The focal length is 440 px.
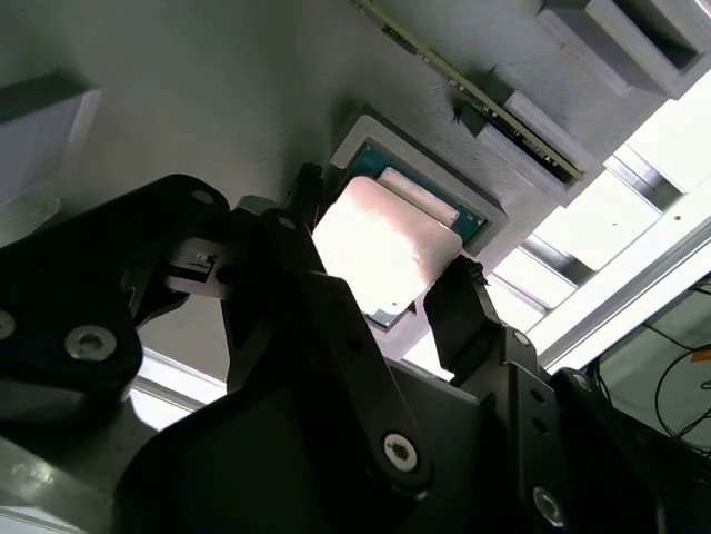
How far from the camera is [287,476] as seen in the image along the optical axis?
0.06 meters

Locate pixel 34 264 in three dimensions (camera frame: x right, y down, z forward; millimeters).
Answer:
(-49, 0, 67)

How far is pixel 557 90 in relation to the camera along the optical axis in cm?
12.9

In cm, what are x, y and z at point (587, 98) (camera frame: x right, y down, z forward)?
(7.0, -5.0, 13.0)

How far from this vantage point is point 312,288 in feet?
0.28

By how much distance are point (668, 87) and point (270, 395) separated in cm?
11.7

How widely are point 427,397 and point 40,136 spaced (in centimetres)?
12.1

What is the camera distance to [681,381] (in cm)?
118.9

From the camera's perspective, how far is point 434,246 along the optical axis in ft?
0.46

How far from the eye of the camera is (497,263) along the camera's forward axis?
0.544 ft

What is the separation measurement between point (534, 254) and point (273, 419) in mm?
134

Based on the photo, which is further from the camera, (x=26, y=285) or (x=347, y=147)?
(x=347, y=147)

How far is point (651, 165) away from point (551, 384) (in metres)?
0.09

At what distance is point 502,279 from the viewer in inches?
6.92

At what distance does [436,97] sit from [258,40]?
0.176 feet

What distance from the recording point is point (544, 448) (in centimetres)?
7.8

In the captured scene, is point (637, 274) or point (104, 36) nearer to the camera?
point (104, 36)

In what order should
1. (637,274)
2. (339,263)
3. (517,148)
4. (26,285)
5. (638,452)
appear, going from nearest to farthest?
(26,285)
(638,452)
(517,148)
(339,263)
(637,274)

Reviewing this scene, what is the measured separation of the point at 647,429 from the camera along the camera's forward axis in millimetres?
1388

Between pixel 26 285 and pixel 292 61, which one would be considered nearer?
pixel 26 285

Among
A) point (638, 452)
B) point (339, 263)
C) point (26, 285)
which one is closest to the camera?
point (26, 285)

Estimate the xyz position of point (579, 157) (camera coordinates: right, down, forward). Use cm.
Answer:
(6.2, -3.0, 12.1)

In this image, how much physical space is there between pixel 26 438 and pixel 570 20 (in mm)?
142
